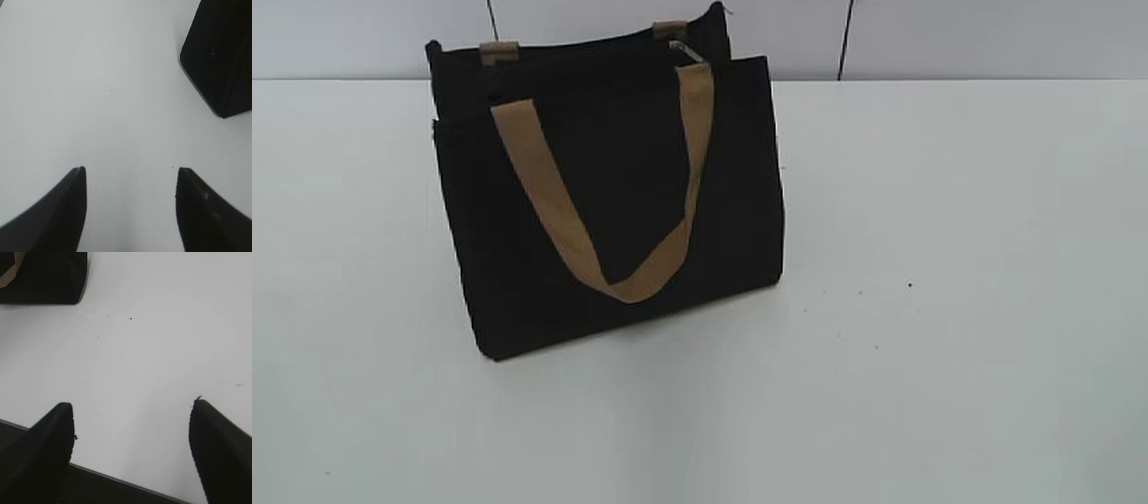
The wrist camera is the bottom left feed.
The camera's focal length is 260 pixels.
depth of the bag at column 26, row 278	45.3 centimeters
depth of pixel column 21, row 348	43.0 centimeters
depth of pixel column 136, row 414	35.8 centimeters
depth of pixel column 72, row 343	43.1 centimeters
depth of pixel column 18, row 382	39.4 centimeters
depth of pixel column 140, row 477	31.4 centimeters
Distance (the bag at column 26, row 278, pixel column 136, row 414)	30.6 centimeters
